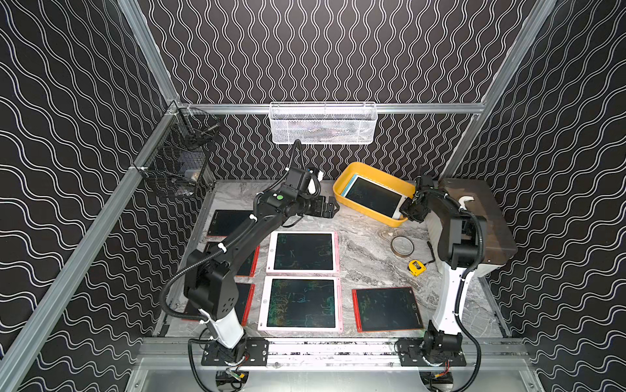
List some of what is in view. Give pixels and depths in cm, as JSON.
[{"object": "black wire mesh basket", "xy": [177, 161], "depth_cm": 91.8}, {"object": "yellow tape measure", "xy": [416, 267], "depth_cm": 91.8}, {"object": "white wire mesh basket", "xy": [293, 123], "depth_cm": 129.8}]
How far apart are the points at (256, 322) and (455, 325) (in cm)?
59.8
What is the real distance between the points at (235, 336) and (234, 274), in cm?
25.4
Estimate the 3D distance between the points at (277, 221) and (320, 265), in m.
0.43
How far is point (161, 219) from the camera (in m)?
0.87
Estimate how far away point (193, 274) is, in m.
0.46
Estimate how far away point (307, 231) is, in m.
1.04
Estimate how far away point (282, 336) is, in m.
0.79
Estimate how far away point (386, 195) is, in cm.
117.5
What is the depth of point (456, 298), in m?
0.63
